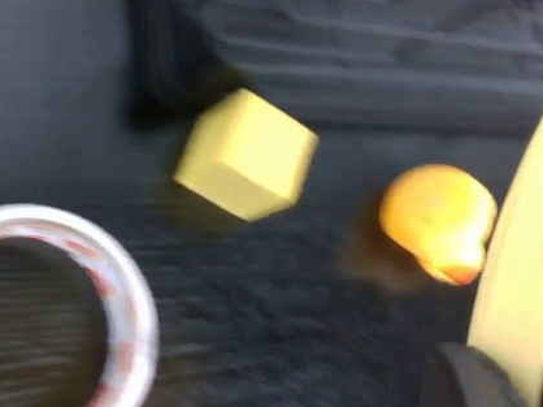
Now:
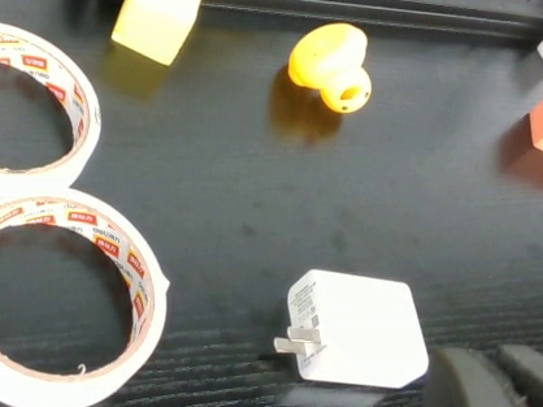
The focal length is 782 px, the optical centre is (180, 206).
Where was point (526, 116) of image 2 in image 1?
out of view
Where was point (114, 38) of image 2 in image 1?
[183, 182]
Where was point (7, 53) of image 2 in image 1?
[44, 235]
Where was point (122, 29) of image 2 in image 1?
[195, 178]
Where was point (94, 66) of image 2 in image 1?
[152, 228]
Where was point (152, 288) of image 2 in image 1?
out of view
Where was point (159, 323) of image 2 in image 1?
out of view
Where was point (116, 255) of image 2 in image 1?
out of view
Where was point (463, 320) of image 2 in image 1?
out of view
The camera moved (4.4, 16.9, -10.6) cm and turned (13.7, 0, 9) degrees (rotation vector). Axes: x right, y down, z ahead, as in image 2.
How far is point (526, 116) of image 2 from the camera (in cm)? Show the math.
In image 1: out of view, so can't triangulate
Depth by eye ≈ 58.1 cm
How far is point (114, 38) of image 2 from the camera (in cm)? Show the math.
In image 1: (183, 182)
Lens distortion: small
Corrected for the turn = (183, 182) rotated by (-13.7, 0, -9) degrees = (194, 370)
Shift in y = 370 - 38 = 332 px
Pixels from centre = 370 - 206 = 164 px
Depth = (focal length * move down - pixels from centre * move ahead) / shift = (782 * 16.9 - 164 * (-10.6)) / 332 = (13215.8 - (-1738.4)) / 332 = 14954.2 / 332 = 45.0 cm
